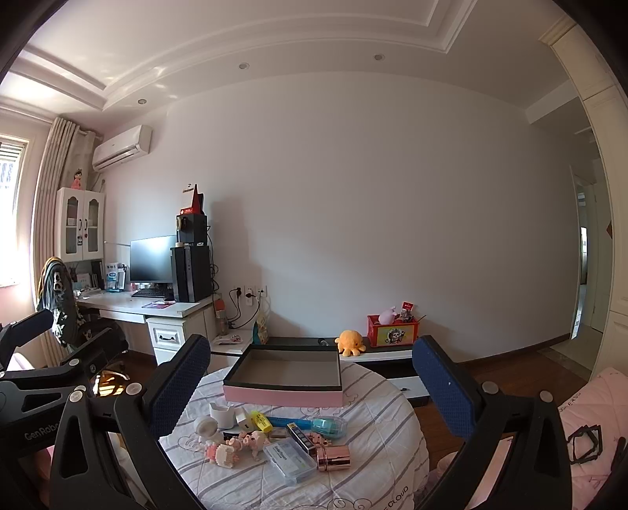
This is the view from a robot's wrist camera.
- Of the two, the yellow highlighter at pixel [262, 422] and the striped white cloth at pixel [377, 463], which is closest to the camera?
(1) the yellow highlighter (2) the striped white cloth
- (2) the striped white cloth
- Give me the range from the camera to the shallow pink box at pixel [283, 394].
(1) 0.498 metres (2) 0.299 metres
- (1) 0.498 metres
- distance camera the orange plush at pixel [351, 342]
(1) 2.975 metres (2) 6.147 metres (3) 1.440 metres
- (3) 1.440 metres
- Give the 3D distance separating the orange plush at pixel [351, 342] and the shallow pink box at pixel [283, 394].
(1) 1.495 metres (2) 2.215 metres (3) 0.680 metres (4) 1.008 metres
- (4) 1.008 metres
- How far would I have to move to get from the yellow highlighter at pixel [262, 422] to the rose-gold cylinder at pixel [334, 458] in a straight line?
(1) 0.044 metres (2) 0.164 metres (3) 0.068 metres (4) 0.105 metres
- (2) 0.164 metres
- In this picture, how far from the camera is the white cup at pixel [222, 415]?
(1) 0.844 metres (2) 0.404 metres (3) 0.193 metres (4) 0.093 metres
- (2) 0.404 metres
